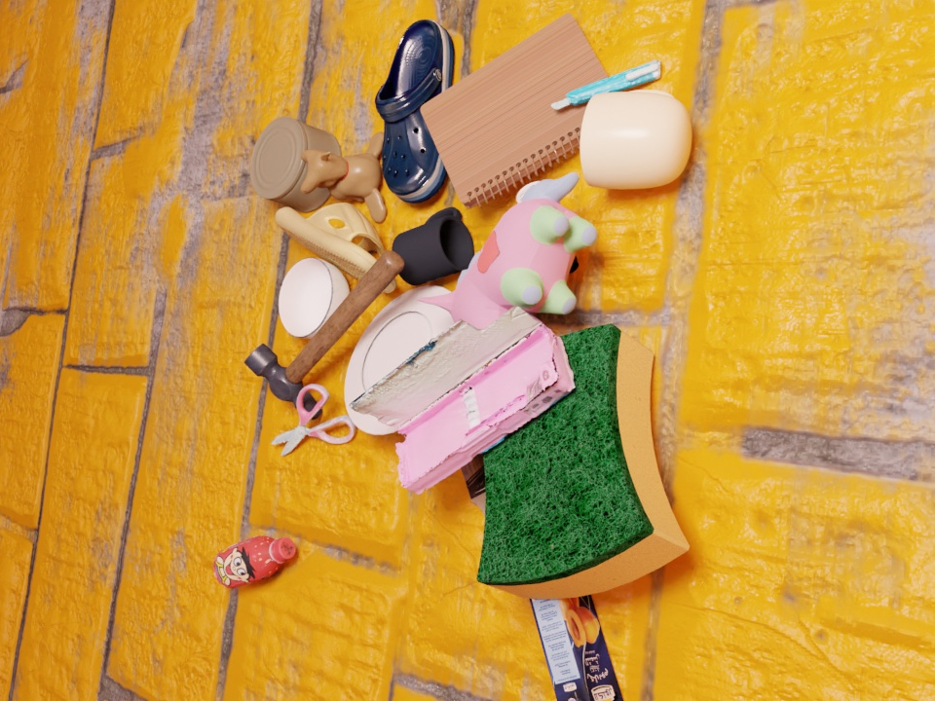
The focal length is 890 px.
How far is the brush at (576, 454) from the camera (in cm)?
90.9
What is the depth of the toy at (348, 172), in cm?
123.8
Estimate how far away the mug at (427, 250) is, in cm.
113.0
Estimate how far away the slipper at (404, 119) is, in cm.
117.5
